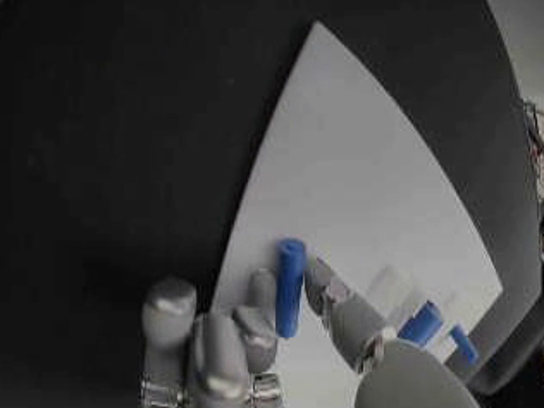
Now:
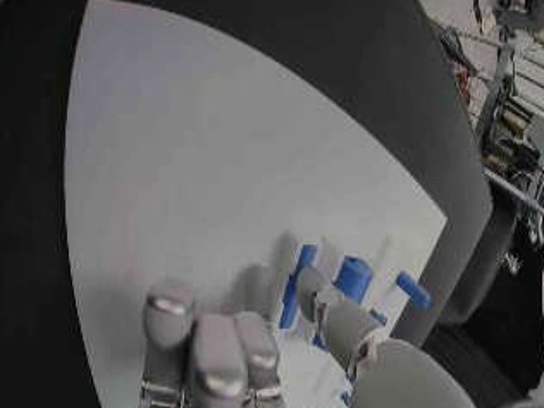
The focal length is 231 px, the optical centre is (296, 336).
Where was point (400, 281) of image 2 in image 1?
[454, 332]
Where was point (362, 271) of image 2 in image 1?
[437, 316]
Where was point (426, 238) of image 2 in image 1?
[481, 300]
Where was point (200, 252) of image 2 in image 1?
[329, 249]
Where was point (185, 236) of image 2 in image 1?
[323, 232]
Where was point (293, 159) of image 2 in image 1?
[411, 204]
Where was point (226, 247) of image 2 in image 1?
[347, 253]
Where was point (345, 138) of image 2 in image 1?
[447, 200]
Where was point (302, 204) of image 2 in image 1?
[406, 241]
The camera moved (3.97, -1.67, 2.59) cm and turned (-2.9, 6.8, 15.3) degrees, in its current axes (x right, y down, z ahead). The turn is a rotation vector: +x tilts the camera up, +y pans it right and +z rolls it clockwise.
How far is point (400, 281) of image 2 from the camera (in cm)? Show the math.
Same point in image 1: (454, 332)
Lens distortion: too large to triangulate
Depth by eye ≈ 24.5 cm
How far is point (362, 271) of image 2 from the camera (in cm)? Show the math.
Same point in image 1: (437, 316)
Lens distortion: too large to triangulate
Depth by eye ≈ 15.7 cm
